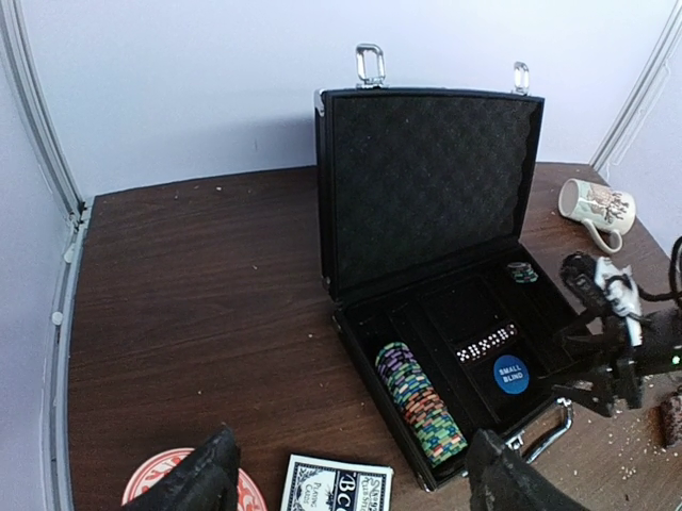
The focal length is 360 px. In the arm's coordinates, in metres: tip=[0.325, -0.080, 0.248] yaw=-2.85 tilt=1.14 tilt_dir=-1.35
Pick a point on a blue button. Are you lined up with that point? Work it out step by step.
Blue button: at (513, 377)
Spot straight below the gripper: (314, 496)
Error right in the picture ≈ 0.216 m
Error up in the picture ≈ 0.122 m
Picture right, in the arm's axes = (cos(yaw), sin(yaw)) = (cos(-2.85), sin(-2.85)) = (-0.958, -0.287)
Picture up, in the arm's axes = (-sin(yaw), cos(yaw)) = (0.287, -0.958)
Move = error right × picture right + error up × picture up = 0.216 × (-0.958, -0.287) + 0.122 × (0.287, -0.958) = (-0.172, -0.179) m
Goal = tip + move = (0.325, -0.080) + (-0.172, -0.179) = (0.153, -0.259) m
Length of the move = √((-0.172)² + (-0.179)²) = 0.248 m
Lined up (within 0.02 m)? 0.248 ≥ 0.02, so no
